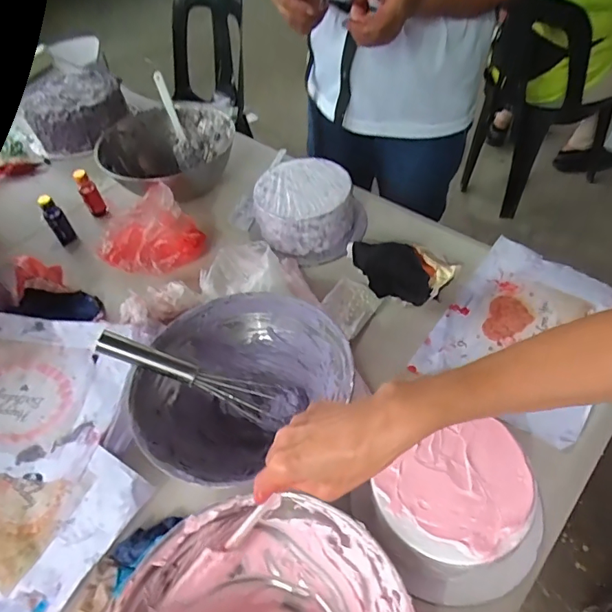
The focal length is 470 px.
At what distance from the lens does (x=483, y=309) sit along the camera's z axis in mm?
650

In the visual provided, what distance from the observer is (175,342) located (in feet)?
1.893

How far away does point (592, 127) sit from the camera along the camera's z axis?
5.554 ft

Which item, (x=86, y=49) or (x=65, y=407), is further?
(x=86, y=49)

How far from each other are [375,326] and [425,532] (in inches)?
12.00

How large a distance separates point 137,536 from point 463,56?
0.818 m

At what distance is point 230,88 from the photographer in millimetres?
1753

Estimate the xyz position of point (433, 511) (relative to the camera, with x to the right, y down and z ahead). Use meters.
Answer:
(0.112, 0.180, 0.411)

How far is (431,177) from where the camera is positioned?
96.0 cm

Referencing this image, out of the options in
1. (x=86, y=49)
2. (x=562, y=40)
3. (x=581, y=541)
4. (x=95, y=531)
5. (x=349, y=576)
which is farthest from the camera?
(x=86, y=49)

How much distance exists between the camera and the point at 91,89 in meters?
1.026

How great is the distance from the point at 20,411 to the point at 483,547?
21.87 inches

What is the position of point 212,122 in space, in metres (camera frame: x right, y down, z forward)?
(-0.178, -0.349, 0.914)

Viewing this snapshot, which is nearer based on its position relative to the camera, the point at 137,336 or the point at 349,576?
the point at 349,576

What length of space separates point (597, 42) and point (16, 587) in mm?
1782

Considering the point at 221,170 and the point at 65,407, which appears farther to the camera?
the point at 221,170

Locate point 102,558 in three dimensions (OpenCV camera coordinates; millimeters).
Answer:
(-204, 252, 475)

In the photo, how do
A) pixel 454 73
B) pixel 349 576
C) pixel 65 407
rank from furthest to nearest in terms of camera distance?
pixel 454 73 > pixel 65 407 > pixel 349 576

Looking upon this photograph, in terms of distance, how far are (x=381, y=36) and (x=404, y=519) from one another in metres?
0.555

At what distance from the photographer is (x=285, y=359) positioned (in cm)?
60.5

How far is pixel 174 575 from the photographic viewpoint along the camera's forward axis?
41.8 centimetres

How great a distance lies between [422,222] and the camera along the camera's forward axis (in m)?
0.777

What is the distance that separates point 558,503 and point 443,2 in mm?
746
